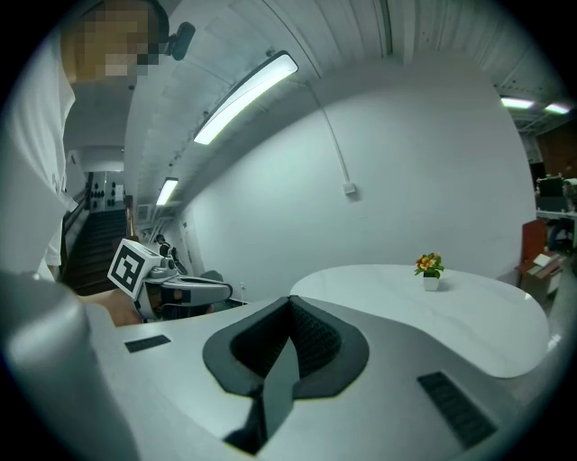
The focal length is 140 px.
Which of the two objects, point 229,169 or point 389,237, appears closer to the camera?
point 389,237

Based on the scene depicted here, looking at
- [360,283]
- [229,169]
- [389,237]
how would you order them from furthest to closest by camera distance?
[229,169] > [389,237] > [360,283]

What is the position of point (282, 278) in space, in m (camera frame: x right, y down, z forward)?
(-0.096, 0.548, 1.489)

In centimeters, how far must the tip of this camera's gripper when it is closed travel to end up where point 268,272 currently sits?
157.2

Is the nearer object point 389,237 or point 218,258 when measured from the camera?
point 389,237

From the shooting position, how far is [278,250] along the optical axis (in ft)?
4.82

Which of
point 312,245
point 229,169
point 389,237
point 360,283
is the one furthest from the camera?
point 229,169

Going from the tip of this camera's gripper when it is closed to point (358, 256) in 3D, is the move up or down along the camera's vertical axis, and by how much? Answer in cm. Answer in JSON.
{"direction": "down", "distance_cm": 16.3}

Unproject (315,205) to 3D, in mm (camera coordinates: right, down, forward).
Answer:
(213, -218, 1199)

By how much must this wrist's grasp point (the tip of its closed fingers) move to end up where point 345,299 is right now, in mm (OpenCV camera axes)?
(252, 259, 447)

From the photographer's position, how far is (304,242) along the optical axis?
129.7 cm

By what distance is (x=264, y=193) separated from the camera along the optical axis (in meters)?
1.47

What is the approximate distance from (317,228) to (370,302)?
0.81 metres

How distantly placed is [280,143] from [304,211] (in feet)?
2.51

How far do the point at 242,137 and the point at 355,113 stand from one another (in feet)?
4.59

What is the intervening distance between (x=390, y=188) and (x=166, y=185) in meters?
2.88

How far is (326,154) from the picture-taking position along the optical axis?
107.8 cm

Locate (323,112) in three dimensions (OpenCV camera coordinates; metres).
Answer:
(0.297, -1.089, 1.024)

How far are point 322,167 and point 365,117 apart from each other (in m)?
0.58

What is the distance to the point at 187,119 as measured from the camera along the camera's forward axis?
107.3 centimetres

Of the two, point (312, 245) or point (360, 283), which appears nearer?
point (360, 283)

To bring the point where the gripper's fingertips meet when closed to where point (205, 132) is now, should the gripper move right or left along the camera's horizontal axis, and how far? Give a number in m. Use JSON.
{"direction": "left", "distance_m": 0.819}

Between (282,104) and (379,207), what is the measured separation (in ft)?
4.85

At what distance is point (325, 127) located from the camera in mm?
1044

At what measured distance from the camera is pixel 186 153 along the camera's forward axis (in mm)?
1598

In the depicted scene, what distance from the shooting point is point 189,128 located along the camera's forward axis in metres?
1.21

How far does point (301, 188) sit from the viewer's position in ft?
4.07
